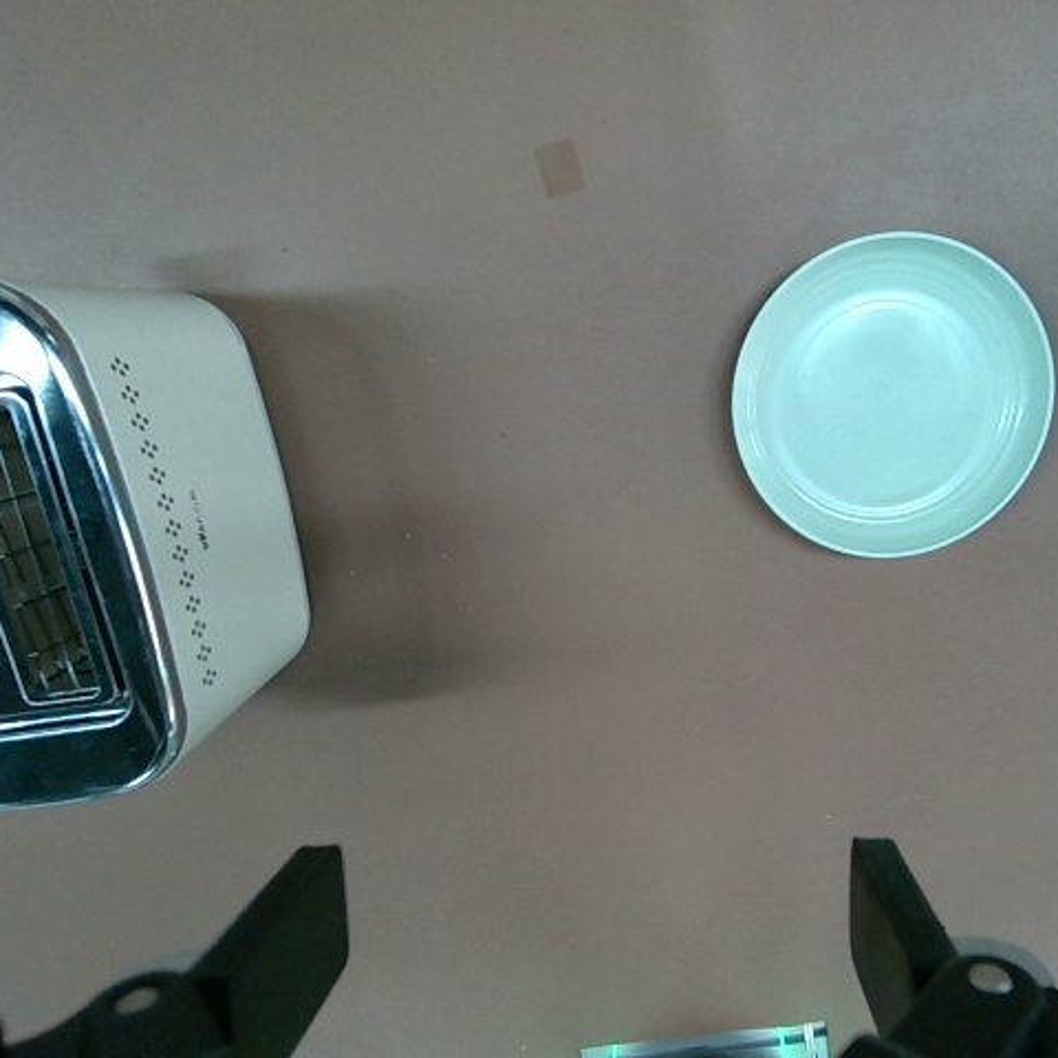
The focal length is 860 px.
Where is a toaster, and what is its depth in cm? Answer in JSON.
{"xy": [117, 512], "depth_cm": 38.3}
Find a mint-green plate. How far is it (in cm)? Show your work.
Location: (893, 380)
Edges: (892, 234), (892, 556)
Apparent span = 556 - 234 = 322 px
Actual span ~ 19.9 cm
Depth = focal length * actual span / apparent span = 860 * 19.9 / 322 = 53.1 cm
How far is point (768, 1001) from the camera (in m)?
0.66
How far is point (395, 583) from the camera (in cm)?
57.7
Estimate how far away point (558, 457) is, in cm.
55.7
